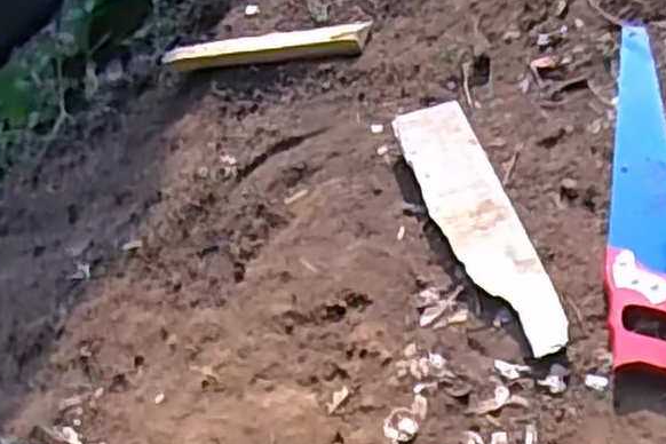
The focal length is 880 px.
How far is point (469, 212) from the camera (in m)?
0.94
